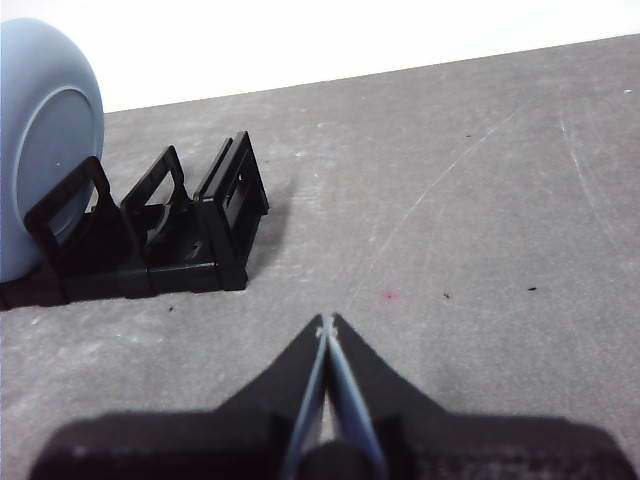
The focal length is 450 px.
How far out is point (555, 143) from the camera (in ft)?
1.439

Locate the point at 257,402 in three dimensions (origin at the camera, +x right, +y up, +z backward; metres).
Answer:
(-0.013, -0.029, -0.081)

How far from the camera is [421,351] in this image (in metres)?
0.263

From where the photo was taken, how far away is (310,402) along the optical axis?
9.3 centimetres

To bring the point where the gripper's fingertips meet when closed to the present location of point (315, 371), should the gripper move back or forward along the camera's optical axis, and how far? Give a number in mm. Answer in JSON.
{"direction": "back", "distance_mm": 36}

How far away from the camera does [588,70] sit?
1.907ft

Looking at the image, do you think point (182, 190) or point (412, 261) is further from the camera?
point (182, 190)

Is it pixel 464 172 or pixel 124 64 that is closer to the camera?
pixel 464 172

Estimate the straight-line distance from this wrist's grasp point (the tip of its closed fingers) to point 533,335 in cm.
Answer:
17.4

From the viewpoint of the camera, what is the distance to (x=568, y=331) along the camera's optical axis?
0.256 m

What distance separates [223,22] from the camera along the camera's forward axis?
0.715 meters

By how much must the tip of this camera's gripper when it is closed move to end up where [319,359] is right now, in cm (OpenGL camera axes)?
(-0.2, -0.2, 3.1)

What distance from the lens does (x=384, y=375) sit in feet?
0.302

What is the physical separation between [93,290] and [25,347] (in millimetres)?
58

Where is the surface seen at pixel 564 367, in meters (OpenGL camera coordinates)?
(0.125, -0.068, -0.239)

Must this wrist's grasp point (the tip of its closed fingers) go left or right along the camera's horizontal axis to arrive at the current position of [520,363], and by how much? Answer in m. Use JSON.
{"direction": "right", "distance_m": 0.104}

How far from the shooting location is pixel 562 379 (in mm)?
233

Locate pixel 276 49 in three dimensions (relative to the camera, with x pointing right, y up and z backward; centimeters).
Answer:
(-8.3, 30.7, -73.4)

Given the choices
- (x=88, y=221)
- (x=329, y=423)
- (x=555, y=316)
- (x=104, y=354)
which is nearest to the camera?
(x=329, y=423)

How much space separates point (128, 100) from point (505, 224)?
0.697 meters

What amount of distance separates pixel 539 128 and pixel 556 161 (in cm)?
7.7

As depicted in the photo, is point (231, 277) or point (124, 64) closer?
point (231, 277)

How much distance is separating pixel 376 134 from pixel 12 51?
35.8cm

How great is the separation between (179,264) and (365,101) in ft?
1.293

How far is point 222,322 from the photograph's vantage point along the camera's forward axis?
311 millimetres

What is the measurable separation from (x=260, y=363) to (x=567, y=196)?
0.273m

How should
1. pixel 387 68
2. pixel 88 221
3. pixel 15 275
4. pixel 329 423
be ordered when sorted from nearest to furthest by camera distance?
pixel 329 423
pixel 15 275
pixel 88 221
pixel 387 68
